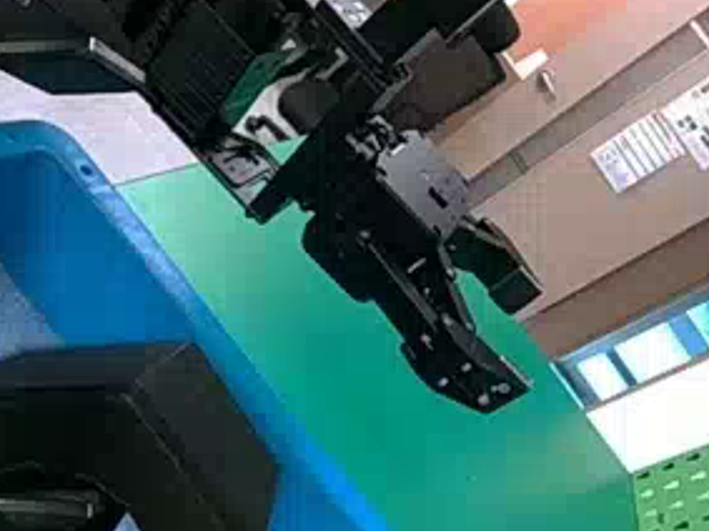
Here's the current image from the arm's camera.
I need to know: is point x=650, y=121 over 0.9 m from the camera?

yes

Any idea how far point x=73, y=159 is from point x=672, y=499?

1.048 m

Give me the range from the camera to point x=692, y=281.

2.117 m

